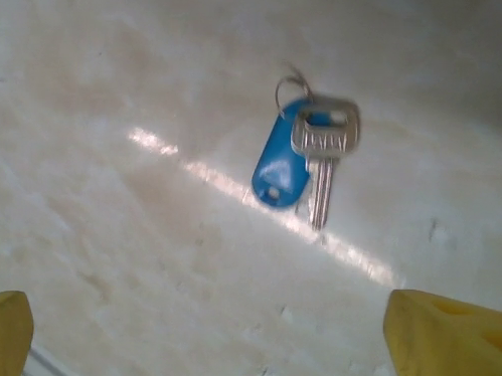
The key seen at (321,144) closer than 7 cm to the fingertips?
A: No
B: Yes
A
